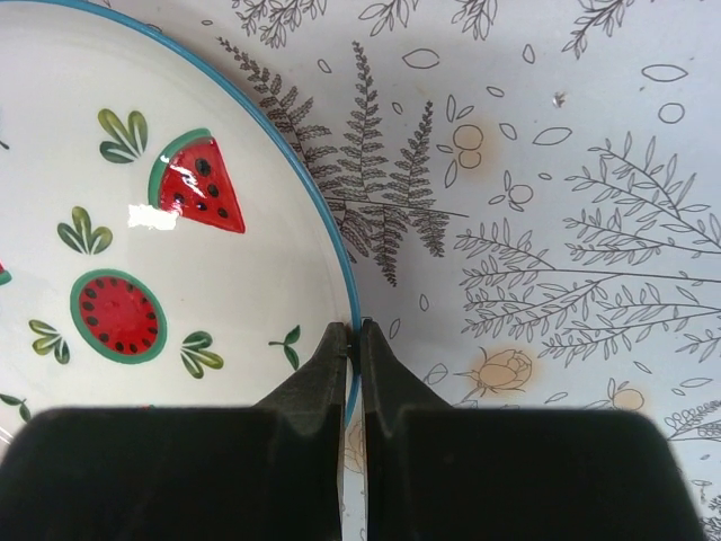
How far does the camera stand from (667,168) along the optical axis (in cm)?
12.8

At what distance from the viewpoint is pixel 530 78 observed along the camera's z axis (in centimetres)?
12.6

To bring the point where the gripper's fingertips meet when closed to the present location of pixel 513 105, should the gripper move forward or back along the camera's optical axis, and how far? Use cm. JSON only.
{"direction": "back", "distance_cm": 2.0}

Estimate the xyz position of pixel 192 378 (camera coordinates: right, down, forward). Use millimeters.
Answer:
(-71, 43, 184)

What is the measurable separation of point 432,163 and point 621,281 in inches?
2.84

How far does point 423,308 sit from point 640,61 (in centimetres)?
9.7

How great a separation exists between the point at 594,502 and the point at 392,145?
12.4cm

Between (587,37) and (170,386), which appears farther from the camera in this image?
(170,386)

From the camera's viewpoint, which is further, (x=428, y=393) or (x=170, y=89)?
(x=170, y=89)

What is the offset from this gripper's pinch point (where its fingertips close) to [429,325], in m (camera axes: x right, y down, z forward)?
(0.026, -0.001, 0.011)

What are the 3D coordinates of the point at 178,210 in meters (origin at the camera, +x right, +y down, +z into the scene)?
(-0.064, -0.023, 0.154)

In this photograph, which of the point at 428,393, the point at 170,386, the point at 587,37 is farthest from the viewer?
the point at 170,386

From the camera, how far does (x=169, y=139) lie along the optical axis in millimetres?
144

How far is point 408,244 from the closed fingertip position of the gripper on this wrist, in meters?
0.04

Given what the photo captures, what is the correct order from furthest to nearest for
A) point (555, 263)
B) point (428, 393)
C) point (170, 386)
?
point (170, 386) → point (555, 263) → point (428, 393)

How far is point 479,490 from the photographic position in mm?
30

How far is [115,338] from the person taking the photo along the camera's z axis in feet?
0.60

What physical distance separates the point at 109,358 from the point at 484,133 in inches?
6.85

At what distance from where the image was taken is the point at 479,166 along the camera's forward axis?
0.451 feet

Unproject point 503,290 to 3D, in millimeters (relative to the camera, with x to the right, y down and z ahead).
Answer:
(48, 5, 150)

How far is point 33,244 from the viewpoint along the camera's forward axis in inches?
6.75

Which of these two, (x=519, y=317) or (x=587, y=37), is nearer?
(x=587, y=37)

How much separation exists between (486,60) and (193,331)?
0.462ft

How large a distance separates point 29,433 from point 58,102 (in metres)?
0.15

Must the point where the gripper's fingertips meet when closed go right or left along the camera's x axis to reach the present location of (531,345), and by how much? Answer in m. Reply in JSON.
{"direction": "right", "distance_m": 0.061}

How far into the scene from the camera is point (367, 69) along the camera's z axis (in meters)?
0.13

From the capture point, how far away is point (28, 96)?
14.7 centimetres
